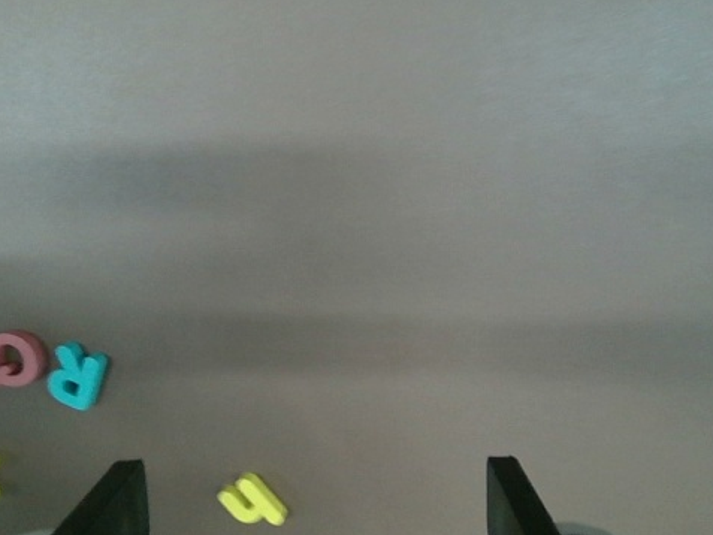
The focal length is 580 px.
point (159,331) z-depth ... 31.6 cm
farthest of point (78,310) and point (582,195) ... point (78,310)
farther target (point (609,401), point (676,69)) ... point (609,401)
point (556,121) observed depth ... 26.8 cm
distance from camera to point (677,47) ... 25.5 cm
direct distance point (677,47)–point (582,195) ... 7.6 cm
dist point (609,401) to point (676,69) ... 16.4 cm
